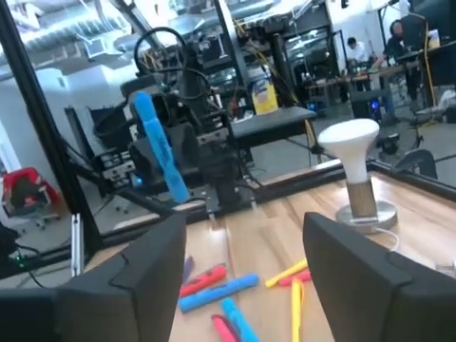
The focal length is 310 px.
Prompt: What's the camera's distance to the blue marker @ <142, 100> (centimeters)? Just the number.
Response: 30.8

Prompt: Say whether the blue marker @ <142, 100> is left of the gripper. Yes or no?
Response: yes

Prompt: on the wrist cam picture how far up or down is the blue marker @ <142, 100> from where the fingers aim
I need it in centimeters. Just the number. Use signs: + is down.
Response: -1.6

